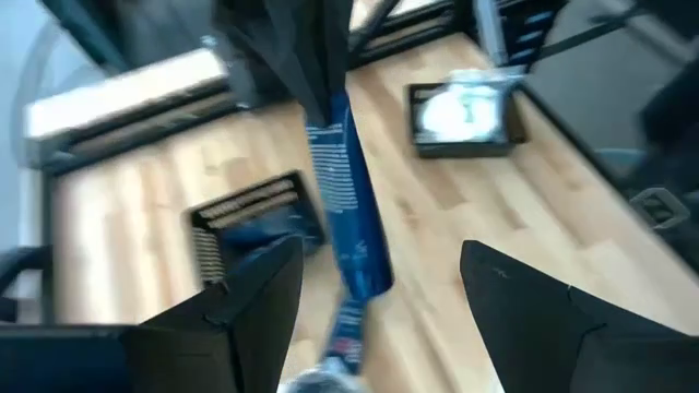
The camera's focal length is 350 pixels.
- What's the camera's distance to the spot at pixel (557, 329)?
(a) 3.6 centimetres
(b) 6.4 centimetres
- (b)
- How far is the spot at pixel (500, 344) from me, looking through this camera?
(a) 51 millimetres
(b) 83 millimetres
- (b)
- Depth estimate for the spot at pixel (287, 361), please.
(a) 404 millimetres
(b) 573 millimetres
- (a)
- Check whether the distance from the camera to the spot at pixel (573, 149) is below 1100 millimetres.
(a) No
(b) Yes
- (b)
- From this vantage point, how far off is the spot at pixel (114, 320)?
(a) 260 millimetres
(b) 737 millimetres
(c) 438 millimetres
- (c)
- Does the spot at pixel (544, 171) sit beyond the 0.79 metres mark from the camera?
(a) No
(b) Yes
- (a)
